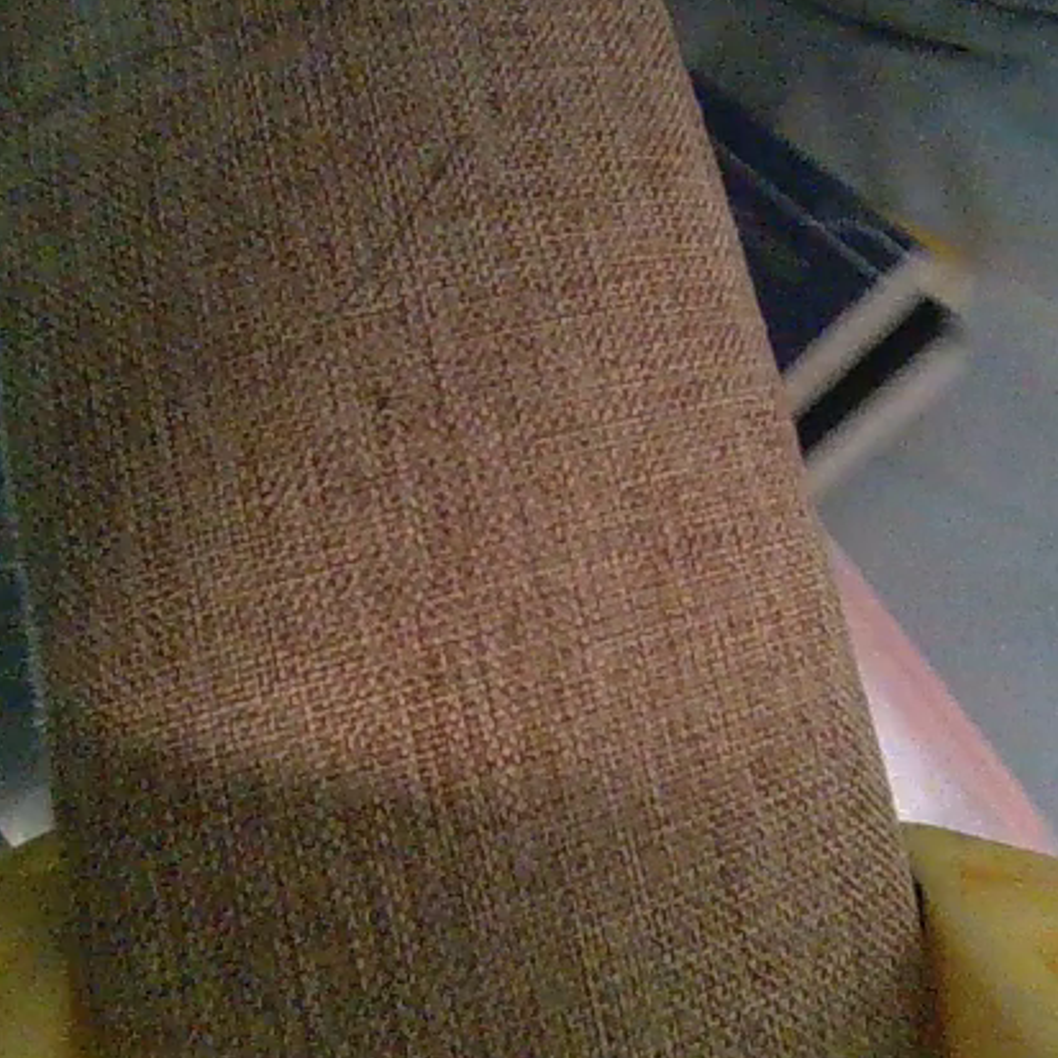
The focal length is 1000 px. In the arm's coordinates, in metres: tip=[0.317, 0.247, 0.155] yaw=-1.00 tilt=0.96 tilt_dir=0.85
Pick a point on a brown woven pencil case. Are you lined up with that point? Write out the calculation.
Brown woven pencil case: pixel (436, 521)
Going straight down, the gripper lands at: (530, 872)
Offset right in the image ≈ 0.007 m, ignoring height (the point only appears left of the landing spot because of the viewpoint)
Offset up in the image ≈ 0.019 m
Image right, in the arm's axes = (cos(yaw), sin(yaw)) = (cos(-1.00), sin(-1.00)) = (0.540, -0.841)
Image up, in the arm's axes = (-sin(yaw), cos(yaw)) = (0.841, 0.540)
Move = offset right × image right + offset up × image up = 0.007 × (0.540, -0.841) + 0.019 × (0.841, 0.540) = (0.020, 0.004) m
Goal = tip + move = (0.317, 0.247) + (0.020, 0.004) = (0.337, 0.251) m
Length of the move = √(0.020² + 0.004²) = 0.02040 m
Lined up (within 0.02 m)? 0.02040 ≥ 0.02, so no
